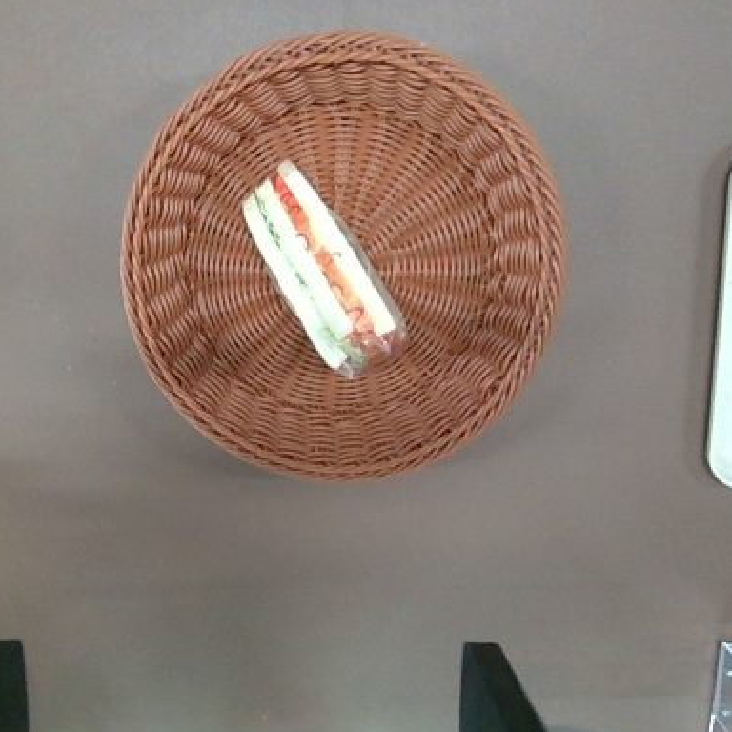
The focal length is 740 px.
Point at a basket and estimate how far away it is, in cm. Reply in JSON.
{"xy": [469, 359], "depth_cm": 53.8}
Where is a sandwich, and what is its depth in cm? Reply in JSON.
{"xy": [321, 269], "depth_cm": 45.0}
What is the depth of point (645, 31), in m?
0.49
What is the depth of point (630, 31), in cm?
48.8
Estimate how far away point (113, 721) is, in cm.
68.0
